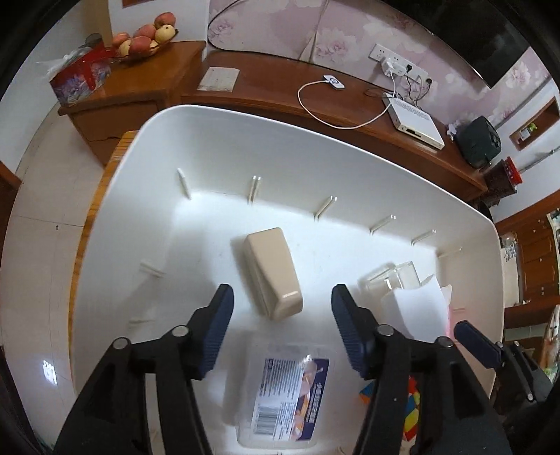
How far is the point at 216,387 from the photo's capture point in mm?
125

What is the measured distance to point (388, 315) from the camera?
133 mm

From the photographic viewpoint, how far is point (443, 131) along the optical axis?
0.89 metres

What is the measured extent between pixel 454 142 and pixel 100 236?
1.50 meters

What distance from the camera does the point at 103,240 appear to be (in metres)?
0.07

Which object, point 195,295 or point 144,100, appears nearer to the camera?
point 195,295

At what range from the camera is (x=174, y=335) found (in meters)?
0.07

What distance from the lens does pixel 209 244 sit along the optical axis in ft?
0.52

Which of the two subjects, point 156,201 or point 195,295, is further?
point 195,295

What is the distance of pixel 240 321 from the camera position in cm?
14.6

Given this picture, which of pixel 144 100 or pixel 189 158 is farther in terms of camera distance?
pixel 144 100

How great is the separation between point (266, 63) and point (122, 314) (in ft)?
3.16

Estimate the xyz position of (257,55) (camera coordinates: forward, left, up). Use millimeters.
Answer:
(708, 103, 790)

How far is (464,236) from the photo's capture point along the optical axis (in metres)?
0.17

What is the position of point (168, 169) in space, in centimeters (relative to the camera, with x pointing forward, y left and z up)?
(12.0, 7.2, 4.1)

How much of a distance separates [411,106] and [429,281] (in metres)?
1.06

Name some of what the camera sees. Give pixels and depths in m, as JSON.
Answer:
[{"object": "beige rectangular plastic case", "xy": [273, 270], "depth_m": 0.123}, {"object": "printed label", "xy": [284, 392], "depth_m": 0.106}]

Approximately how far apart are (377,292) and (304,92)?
2.462 ft
